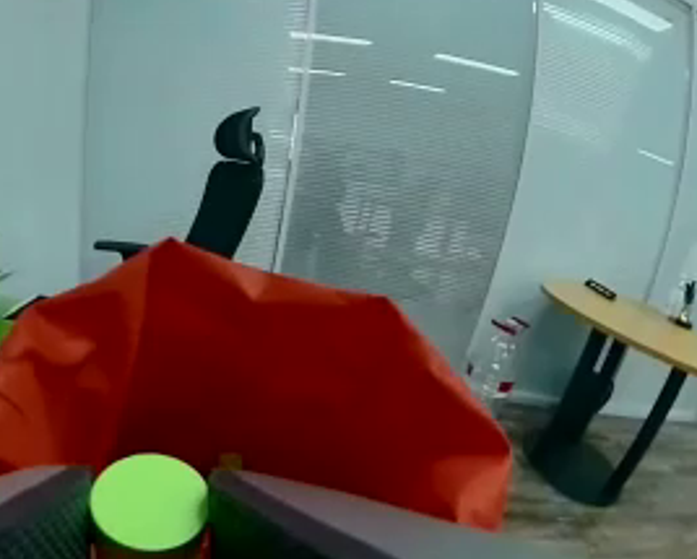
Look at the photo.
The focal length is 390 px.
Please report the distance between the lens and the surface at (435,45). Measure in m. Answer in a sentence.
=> Measured from the camera, the surface at (435,45) is 1.799 m away.
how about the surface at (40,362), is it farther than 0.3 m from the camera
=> No.
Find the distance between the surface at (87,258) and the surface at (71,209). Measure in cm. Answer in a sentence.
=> Measured in 3D, the distance from the surface at (87,258) to the surface at (71,209) is 30.0 cm.
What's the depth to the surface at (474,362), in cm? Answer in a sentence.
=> Measured from the camera, the surface at (474,362) is 220.6 cm away.
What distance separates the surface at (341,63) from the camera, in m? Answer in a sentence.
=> Along the camera's viewing axis, the surface at (341,63) is 1.758 m out.
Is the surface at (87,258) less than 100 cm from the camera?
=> No.
